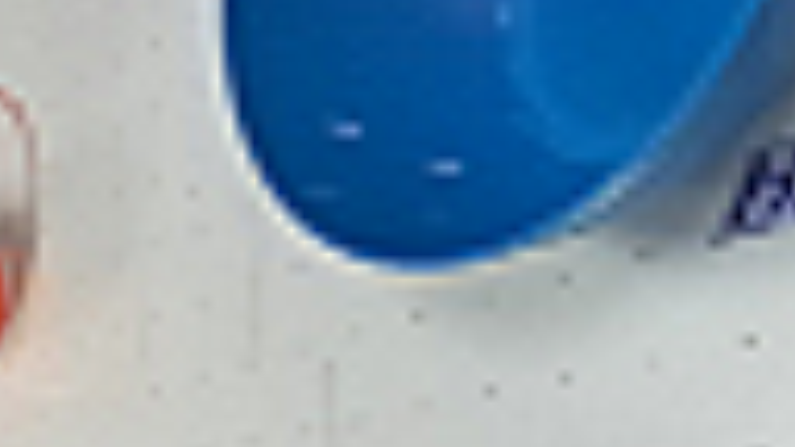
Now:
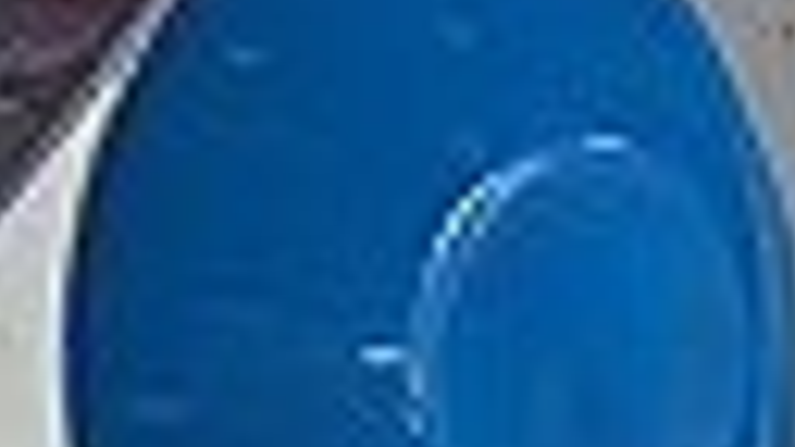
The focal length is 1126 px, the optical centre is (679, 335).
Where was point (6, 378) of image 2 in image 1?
[154, 13]
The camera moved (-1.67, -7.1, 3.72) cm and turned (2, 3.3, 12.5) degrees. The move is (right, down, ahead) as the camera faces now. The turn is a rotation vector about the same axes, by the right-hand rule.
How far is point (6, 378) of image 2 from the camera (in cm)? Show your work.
Same point in image 1: (154, 13)
Lens distortion: small
Without the rotation = (154, 13) rotated by (-2, -3.3, -12.5) degrees = (23, 176)
Disparity in y = 176 − 378 = -202 px
Pixels from centre = 176 − 335 = -159 px
Depth = (focal length × move down − pixels from centre × move ahead) ÷ disparity = (1126 × (-7.1) − (-159) × 3.72) ÷ (-202) = (-7994.6 − (-591.48)) ÷ (-202) = -7403.12 ÷ (-202) = 36.6 cm
